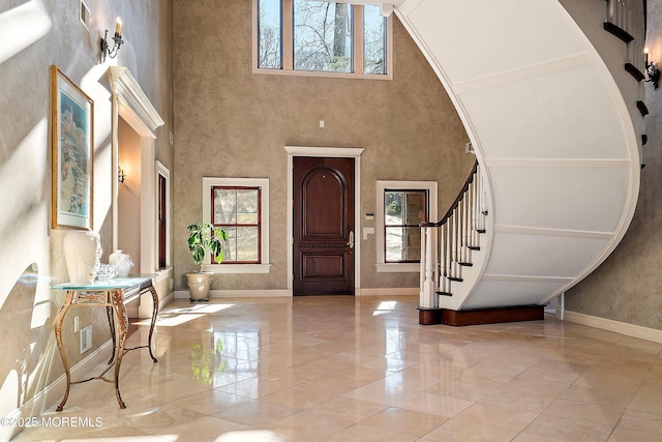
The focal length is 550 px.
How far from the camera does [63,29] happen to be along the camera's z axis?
3744 millimetres

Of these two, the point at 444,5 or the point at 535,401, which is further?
the point at 444,5

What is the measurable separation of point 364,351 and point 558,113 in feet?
8.83

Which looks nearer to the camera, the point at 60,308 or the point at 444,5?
the point at 60,308

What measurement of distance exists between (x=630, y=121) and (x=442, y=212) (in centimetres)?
588

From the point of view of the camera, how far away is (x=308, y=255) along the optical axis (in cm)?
994

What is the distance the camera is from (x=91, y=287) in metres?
3.42

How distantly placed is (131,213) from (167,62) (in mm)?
2576

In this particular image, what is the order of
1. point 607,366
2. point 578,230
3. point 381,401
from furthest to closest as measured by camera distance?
point 578,230, point 607,366, point 381,401

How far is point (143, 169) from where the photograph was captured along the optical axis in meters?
7.05

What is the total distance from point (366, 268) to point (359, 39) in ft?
13.7

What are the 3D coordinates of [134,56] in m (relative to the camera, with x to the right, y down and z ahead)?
(-2.19, -1.83, 6.19)

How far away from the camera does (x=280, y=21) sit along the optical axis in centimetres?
992

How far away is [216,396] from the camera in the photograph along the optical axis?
12.0 ft

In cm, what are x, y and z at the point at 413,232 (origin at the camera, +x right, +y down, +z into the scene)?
(152, 21, 1024)

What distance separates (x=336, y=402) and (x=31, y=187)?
7.38 ft

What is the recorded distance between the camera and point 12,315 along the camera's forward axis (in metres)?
2.92

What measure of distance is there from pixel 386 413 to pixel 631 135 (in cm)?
309

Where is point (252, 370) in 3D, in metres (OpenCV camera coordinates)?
(-0.62, 1.19, 4.41)

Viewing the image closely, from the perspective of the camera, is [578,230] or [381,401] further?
[578,230]

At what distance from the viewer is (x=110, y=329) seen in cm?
496

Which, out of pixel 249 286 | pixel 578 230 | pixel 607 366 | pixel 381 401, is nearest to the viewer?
pixel 381 401

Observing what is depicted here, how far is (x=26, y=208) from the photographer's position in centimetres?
312
